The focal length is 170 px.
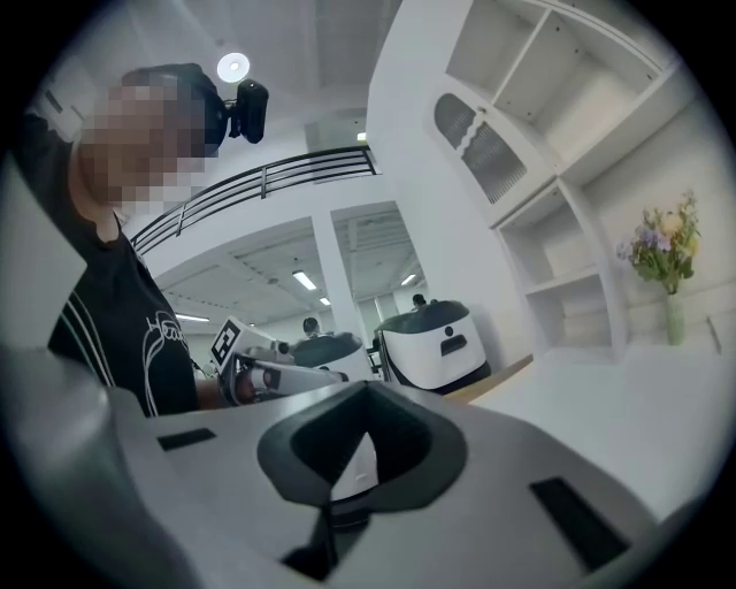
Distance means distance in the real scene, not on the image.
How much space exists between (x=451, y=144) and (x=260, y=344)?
36.31 inches

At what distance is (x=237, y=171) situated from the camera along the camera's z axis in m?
2.190

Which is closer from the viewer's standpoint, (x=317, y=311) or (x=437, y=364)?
(x=437, y=364)

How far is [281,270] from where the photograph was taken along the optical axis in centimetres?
320.5

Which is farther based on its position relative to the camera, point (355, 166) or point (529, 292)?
point (355, 166)

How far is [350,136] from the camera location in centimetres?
281.8

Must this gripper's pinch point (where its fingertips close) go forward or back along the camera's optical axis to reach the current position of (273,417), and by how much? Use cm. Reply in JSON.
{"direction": "back", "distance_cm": 4.7}

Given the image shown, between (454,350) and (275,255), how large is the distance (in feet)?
9.516

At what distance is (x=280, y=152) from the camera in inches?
93.45

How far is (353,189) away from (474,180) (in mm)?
1689

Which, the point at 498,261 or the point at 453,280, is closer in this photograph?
the point at 498,261

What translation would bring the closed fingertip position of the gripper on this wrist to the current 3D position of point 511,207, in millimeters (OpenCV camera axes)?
(452, -333, 311)

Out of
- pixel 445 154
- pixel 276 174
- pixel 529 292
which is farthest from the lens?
pixel 276 174

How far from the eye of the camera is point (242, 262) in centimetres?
251.0

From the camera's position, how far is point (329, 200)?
179.6cm

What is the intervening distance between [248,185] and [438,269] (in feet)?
9.355

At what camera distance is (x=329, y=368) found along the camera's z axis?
0.756 m

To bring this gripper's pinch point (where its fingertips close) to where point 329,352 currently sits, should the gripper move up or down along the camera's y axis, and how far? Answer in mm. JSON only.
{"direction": "down", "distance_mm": 209}

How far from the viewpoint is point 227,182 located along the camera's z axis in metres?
1.973

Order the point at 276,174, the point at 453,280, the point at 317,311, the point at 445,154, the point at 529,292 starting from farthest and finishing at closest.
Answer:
the point at 317,311, the point at 276,174, the point at 453,280, the point at 445,154, the point at 529,292

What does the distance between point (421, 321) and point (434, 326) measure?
0.068 m

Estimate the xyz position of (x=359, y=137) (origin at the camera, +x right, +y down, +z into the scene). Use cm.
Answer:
(-20.5, -331.5, 284.7)

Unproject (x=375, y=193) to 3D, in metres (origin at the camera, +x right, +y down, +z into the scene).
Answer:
(0.074, -1.229, 1.887)

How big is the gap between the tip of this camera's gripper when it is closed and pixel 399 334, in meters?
0.830

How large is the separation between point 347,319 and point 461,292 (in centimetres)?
98.8

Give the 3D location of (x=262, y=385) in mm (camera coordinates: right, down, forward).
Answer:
(-122, 102, 168)

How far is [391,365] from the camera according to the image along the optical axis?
98.6 cm
